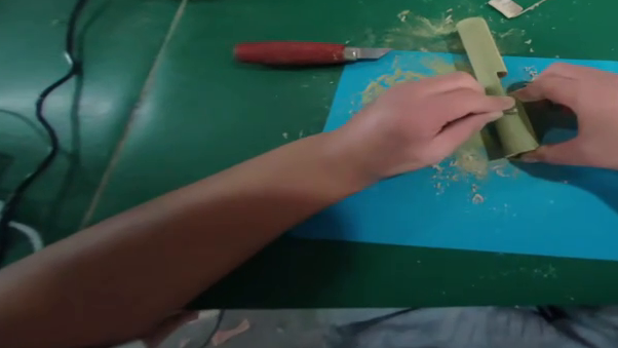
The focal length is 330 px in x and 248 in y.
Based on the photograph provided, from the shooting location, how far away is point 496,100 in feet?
0.662

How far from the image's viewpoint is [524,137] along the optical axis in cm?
20.7

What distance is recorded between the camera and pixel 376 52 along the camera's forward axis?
0.291 meters

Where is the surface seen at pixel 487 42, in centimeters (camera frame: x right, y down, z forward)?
(12.2, -13.6, 22.9)

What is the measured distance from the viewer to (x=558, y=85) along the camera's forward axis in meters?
0.166

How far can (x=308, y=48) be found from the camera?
31.2 centimetres

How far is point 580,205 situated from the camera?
0.683 ft

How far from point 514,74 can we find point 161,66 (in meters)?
0.334

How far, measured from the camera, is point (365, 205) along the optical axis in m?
0.292

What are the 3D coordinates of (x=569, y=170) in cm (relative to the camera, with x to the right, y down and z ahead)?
(17.9, 1.2, 21.2)

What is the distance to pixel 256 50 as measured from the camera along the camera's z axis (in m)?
0.335

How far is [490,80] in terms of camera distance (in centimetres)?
22.1

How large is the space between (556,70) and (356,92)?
7.05 inches

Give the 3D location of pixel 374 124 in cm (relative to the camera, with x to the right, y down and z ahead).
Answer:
(3.1, -3.5, 21.2)
